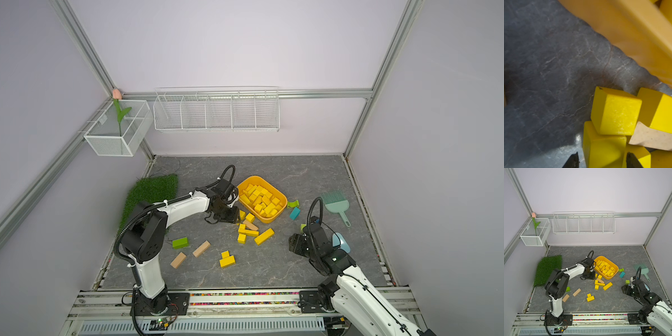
The Euclidean distance from the gripper fingertips to the yellow wedge at 601,159 is 1.2 centimetres.
